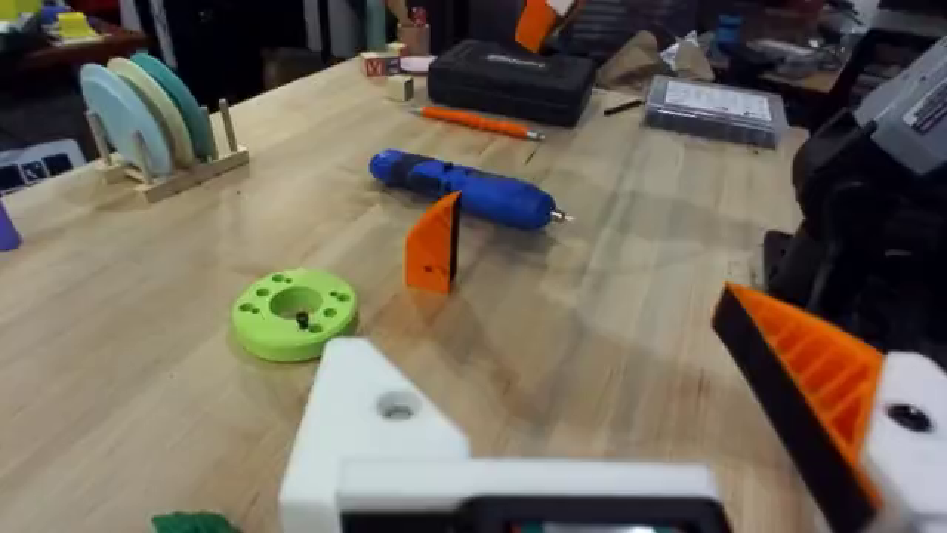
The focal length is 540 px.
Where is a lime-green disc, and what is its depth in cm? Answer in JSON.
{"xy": [290, 333], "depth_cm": 37.4}
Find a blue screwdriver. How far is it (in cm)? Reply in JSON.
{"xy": [500, 199], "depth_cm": 52.1}
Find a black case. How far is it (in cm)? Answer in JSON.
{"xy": [489, 79], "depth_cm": 77.3}
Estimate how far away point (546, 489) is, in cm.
10.0
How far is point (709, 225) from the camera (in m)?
0.582
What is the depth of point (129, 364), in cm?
36.6
